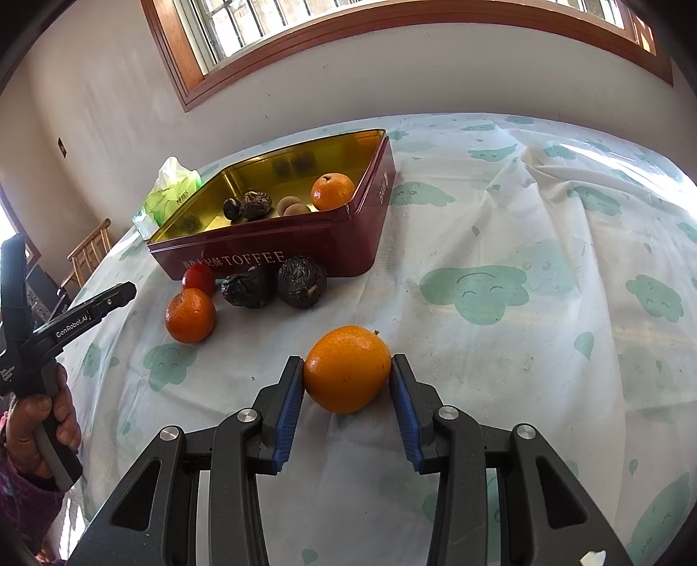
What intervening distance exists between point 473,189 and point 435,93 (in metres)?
0.456

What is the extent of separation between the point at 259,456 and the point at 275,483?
58 millimetres

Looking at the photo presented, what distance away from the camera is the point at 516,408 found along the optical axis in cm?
9.5

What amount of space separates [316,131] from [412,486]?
2.010 ft

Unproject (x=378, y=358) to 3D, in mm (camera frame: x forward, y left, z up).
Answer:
(107, -13, -25)

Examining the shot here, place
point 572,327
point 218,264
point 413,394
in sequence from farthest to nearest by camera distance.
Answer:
point 218,264
point 572,327
point 413,394

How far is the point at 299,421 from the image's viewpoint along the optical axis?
0.120 metres

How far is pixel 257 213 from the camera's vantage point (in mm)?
273

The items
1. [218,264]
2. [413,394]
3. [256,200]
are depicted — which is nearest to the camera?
[413,394]

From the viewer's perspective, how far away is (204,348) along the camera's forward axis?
170mm

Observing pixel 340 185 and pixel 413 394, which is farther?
pixel 340 185

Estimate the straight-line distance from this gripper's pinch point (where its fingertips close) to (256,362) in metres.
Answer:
0.060

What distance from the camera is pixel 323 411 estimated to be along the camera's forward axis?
0.121 m

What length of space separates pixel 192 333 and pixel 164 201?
1.086ft

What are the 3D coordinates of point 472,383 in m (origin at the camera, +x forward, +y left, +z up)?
(0.110, -0.059, -0.041)

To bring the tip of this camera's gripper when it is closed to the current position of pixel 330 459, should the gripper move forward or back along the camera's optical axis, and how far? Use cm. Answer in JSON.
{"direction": "back", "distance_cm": 2.5}

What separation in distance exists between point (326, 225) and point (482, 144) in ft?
0.937

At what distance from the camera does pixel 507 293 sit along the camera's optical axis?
136 millimetres

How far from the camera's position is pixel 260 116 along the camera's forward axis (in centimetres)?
64.9

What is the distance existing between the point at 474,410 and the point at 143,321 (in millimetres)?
293

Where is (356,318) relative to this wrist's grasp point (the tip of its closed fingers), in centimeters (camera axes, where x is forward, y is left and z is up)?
(2.3, -0.4, 2.4)

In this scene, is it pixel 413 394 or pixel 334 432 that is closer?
pixel 413 394

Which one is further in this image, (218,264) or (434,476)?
(218,264)

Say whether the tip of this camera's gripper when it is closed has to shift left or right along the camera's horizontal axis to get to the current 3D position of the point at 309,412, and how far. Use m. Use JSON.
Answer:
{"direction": "left", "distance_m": 0.020}

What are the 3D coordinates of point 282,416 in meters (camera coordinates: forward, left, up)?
(0.076, 0.020, -0.038)

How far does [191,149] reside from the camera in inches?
31.80

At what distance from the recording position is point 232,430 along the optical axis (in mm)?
67
